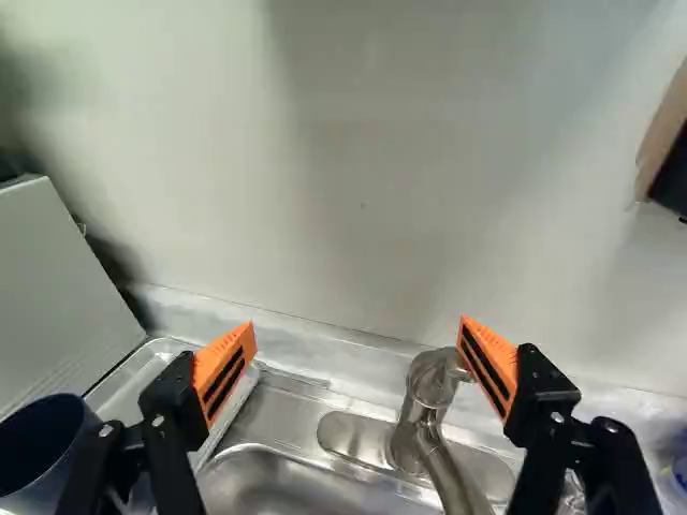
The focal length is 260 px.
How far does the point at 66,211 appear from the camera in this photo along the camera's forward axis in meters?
0.32

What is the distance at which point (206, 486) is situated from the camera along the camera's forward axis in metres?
0.33

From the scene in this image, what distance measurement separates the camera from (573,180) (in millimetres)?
222

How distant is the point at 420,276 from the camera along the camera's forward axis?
1.046ft

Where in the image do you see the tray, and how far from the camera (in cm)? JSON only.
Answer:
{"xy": [144, 370], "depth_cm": 44.7}

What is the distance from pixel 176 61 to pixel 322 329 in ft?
1.21

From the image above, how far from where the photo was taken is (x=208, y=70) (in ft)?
0.82

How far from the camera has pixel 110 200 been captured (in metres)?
0.39

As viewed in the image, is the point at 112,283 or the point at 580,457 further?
the point at 112,283

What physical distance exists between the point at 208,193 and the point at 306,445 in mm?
368

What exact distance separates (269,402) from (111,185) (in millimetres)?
406

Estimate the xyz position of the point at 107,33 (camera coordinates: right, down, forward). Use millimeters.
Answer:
(-258, -246, 255)

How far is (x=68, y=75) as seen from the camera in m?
0.29

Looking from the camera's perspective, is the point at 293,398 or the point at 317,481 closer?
the point at 317,481

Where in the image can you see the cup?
(41, 440)

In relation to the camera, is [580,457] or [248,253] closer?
[580,457]

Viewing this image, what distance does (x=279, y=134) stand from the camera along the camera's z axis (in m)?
0.27

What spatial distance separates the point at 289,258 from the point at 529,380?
1.004ft

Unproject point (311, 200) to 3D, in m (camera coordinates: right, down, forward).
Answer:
(-0.048, -0.079, 0.300)
